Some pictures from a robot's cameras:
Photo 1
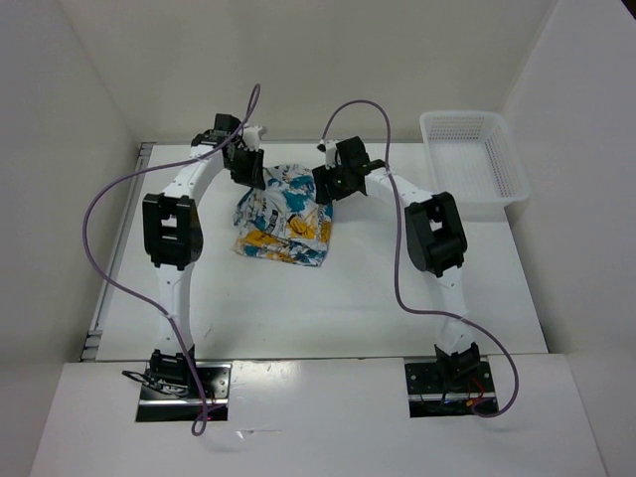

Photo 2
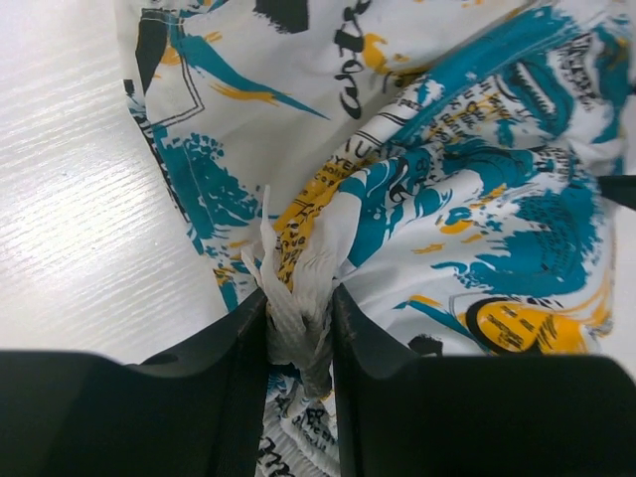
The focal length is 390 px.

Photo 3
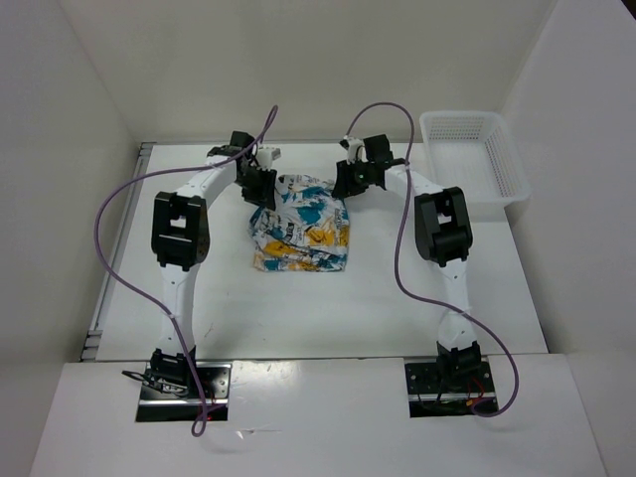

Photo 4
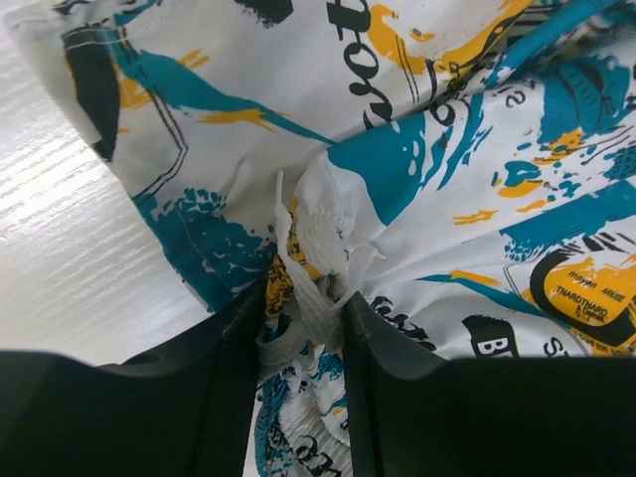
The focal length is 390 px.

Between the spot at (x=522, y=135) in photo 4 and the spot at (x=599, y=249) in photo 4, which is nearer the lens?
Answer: The spot at (x=522, y=135) in photo 4.
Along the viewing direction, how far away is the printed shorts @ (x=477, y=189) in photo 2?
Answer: 17.1 cm.
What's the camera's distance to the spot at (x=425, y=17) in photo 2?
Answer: 15.9 cm.
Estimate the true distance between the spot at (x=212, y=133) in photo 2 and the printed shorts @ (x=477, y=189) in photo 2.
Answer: 11.5 cm.
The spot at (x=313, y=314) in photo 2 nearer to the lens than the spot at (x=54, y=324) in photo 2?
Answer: Yes.
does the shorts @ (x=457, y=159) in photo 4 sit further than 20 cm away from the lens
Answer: No.
